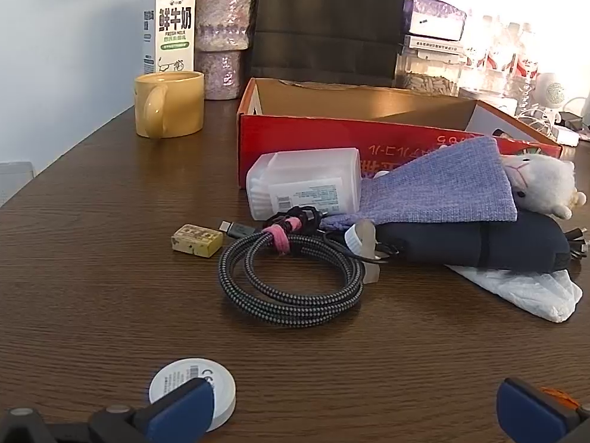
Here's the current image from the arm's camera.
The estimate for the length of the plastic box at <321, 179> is 3 inches.
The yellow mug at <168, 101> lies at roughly 19 inches from the camera.
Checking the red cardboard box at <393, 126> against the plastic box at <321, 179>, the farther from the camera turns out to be the red cardboard box.
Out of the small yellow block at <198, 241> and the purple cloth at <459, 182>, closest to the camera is the small yellow block.
